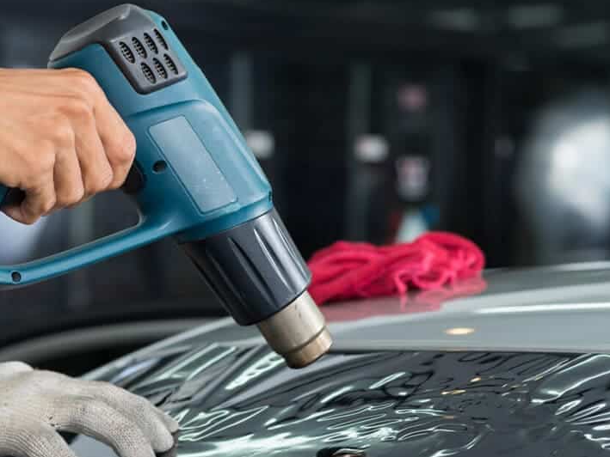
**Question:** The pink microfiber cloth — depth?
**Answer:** Roughly 121.3 centimetres.

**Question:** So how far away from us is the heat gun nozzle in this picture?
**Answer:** Roughly 101.1 centimetres.

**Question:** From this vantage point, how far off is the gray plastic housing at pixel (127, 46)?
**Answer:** Roughly 99.0 centimetres.

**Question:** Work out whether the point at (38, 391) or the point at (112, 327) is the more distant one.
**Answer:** The point at (112, 327).

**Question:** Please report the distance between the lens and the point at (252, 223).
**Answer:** Roughly 101.6 centimetres.

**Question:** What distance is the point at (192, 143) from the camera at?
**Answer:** Roughly 100.1 centimetres.

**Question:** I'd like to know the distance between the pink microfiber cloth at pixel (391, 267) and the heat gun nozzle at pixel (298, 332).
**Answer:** Roughly 21.8 centimetres.

